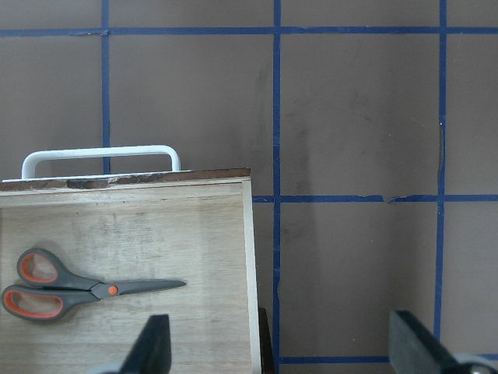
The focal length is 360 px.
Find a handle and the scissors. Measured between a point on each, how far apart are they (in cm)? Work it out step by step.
Handle: pixel (33, 304), depth ≈ 39.9 cm
Scissors: pixel (59, 290), depth ≈ 39.7 cm
Gap in the image plane ≈ 3.4 cm
Depth gap = 39.9 - 39.7 = 0.2 cm
Total distance = √(gap in the image plane² + depth gap²) = √(3.4² + 0.2²) = 3.4 cm
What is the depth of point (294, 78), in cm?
50.8
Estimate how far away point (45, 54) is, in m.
0.50
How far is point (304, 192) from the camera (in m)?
0.52
